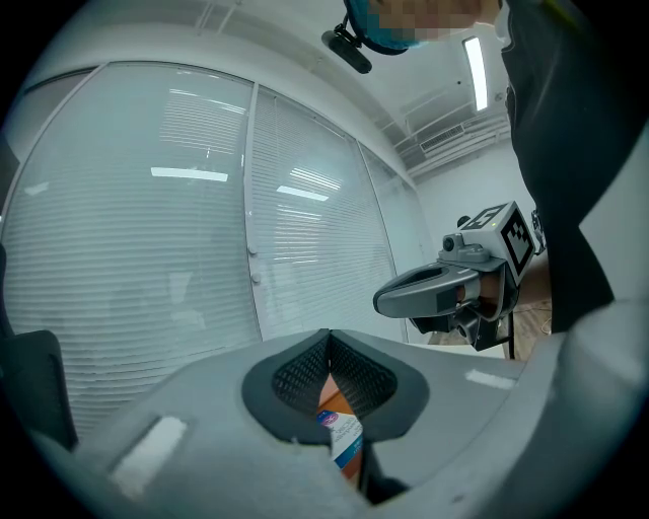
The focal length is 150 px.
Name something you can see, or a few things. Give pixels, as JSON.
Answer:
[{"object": "bandage box", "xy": [345, 439]}]

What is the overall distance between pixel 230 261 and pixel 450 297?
575 mm

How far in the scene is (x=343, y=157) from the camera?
3.618ft

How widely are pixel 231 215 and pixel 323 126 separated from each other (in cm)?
115.1

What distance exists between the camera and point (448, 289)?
0.315 feet

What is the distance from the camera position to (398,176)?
6.849 feet

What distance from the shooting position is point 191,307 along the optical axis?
366mm

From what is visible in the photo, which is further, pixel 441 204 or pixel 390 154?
pixel 441 204

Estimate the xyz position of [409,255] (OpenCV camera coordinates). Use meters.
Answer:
(0.871, -0.011, 1.499)

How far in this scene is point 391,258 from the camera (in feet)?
3.98

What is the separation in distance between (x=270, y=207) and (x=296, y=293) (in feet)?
1.24

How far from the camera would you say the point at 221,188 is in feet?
1.62

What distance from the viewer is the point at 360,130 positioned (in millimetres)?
1547

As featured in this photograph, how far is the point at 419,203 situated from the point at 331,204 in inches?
107.39

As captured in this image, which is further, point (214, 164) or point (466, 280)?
point (214, 164)

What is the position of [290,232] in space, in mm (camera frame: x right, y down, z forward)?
(-157, -106, 649)

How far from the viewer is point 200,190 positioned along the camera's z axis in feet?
1.43

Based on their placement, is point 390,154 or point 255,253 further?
point 390,154
